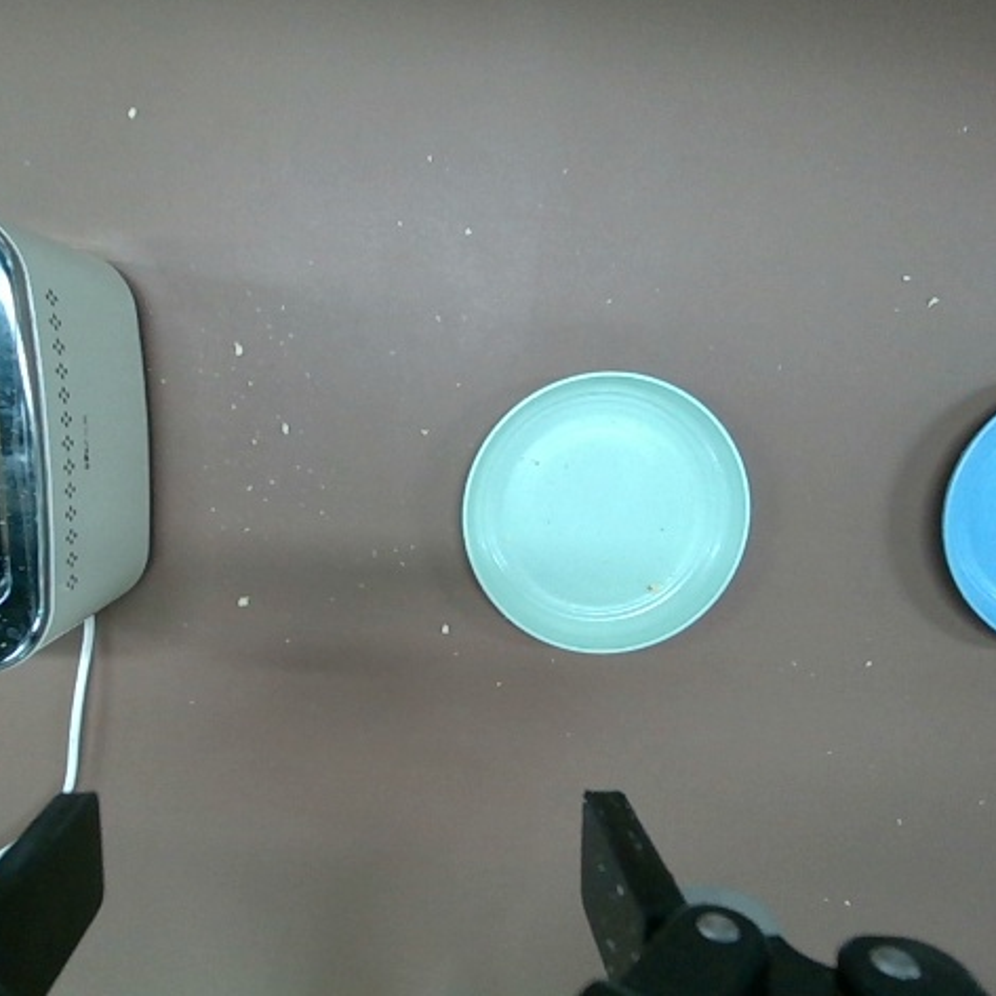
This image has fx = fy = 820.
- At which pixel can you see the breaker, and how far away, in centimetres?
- I don't see any breaker in this image.
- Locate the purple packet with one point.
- I don't see a purple packet.
- Do you see a toaster anywhere? Yes or no?
- Yes.
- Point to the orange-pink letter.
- I can't see the orange-pink letter here.
